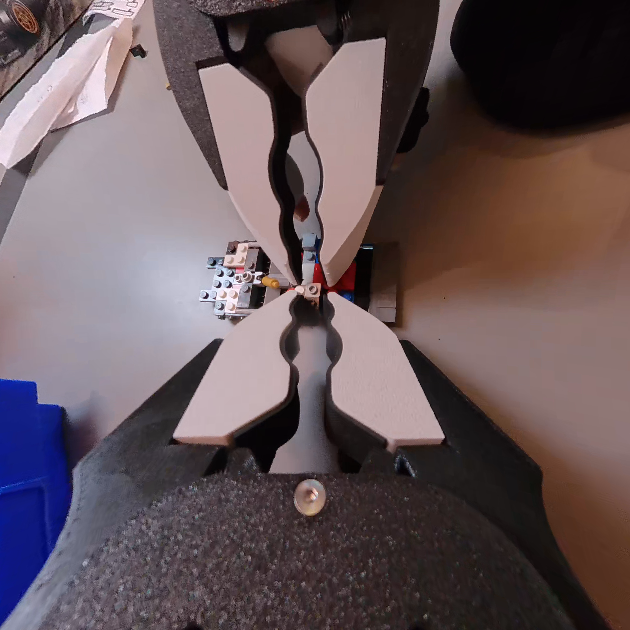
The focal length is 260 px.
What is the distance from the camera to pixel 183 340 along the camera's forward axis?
0.601ft

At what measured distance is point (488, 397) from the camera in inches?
5.00

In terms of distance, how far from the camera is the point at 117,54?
301mm

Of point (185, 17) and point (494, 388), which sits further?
point (494, 388)

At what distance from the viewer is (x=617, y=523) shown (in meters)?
0.104

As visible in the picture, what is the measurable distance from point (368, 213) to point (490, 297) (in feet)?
0.268

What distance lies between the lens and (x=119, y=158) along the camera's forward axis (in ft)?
0.857

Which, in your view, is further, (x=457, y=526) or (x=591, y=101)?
(x=591, y=101)

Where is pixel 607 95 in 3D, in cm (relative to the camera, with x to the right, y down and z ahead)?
(15.1, -11.3, 13.7)

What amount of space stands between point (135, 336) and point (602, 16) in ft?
1.098

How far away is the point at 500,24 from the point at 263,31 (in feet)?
0.516

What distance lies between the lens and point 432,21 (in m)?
0.076

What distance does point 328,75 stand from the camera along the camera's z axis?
88 millimetres

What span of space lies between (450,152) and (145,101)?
30.8 cm

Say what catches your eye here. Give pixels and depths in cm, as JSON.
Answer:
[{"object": "small brick-built model", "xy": [235, 286], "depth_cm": 17.5}, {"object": "grey table", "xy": [112, 245], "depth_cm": 22.9}]

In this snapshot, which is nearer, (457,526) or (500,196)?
(457,526)

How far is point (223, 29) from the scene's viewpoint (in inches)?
3.67

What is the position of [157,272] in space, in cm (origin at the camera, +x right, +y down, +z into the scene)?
(-12.3, -3.4, 20.7)
